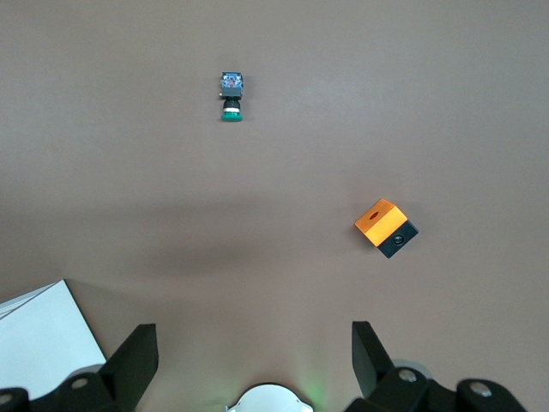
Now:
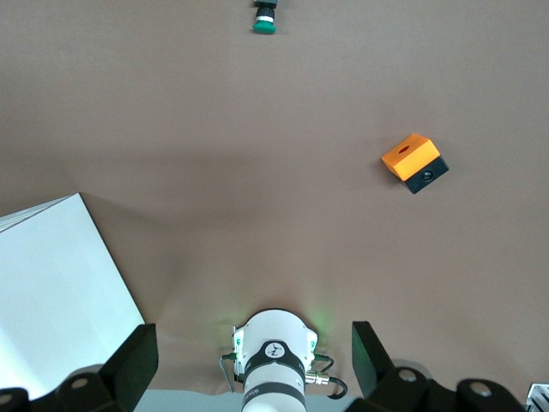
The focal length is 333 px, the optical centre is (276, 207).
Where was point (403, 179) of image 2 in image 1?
[376, 245]
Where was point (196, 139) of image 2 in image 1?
[176, 220]
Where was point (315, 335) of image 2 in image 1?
[310, 408]
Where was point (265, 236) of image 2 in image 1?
[249, 309]
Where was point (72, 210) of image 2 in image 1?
[57, 300]
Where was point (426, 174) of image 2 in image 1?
[397, 238]
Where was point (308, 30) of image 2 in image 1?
[272, 115]
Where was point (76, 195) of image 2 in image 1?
[61, 282]
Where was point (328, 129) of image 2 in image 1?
[301, 201]
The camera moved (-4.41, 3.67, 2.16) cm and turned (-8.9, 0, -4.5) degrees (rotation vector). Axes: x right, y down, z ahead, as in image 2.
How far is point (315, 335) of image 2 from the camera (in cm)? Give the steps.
Match in image 1: (310, 408)
Lens distortion: small
Corrected for the turn = (310, 408) rotated by (8.9, 0, 4.5) degrees = (295, 345)
Disparity in x = 295 - 315 = -20 px
Pixels from centre = 295 - 276 = 19 px
Depth = (focal length * move right - pixels from centre * move ahead) / disparity = (333 * (-4.41) - 19 * 2.16) / (-20) = (-1468.53 - 41.04) / (-20) = -1509.57 / (-20) = 75.5 cm
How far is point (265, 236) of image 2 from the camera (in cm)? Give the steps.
Match in image 1: (249, 309)
Lens distortion: small
Corrected for the turn = (249, 309) rotated by (8.9, 0, 4.5) degrees = (244, 252)
Disparity in x = 244 - 265 = -21 px
Pixels from centre = 244 - 276 = -32 px
Depth = (focal length * move right - pixels from centre * move ahead) / disparity = (333 * (-4.41) - (-32) * 2.16) / (-21) = (-1468.53 - (-69.12)) / (-21) = -1399.41 / (-21) = 66.6 cm
